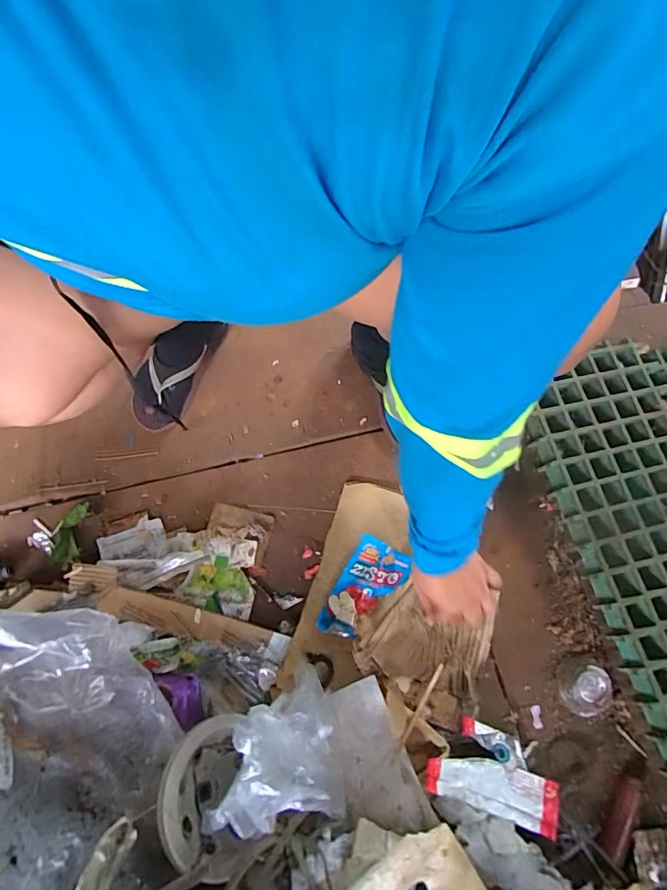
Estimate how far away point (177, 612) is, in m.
0.561
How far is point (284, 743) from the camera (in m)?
0.418
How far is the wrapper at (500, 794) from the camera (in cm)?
53.6
